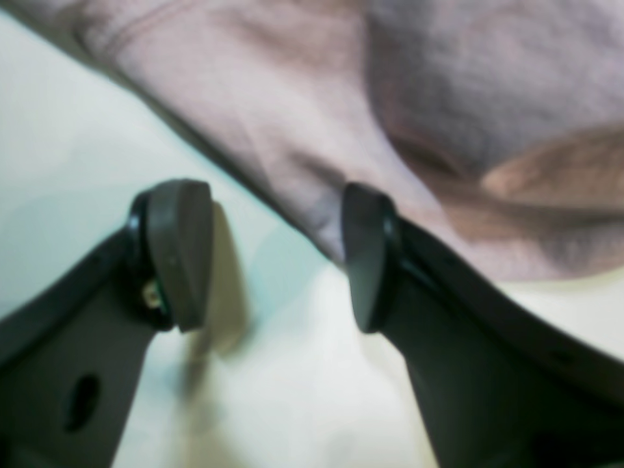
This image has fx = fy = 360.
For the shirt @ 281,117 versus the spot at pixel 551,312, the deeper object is the spot at pixel 551,312.
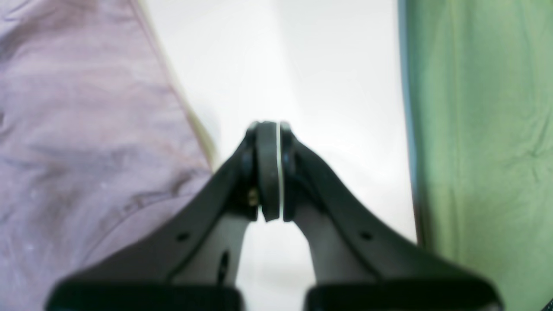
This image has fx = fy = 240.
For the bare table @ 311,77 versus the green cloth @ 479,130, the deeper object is the green cloth.
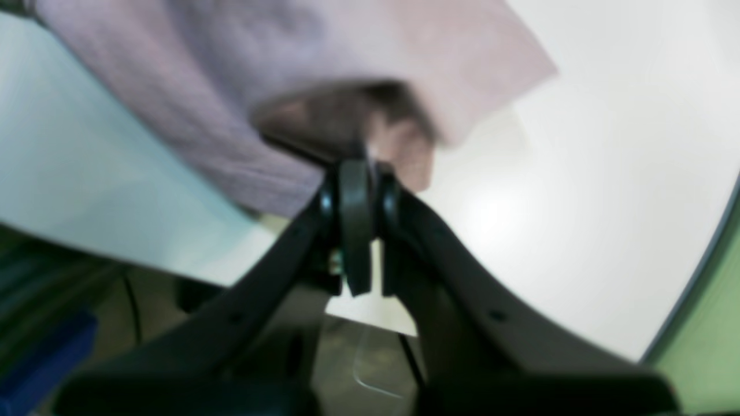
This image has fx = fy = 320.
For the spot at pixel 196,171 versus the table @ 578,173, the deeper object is the table @ 578,173.
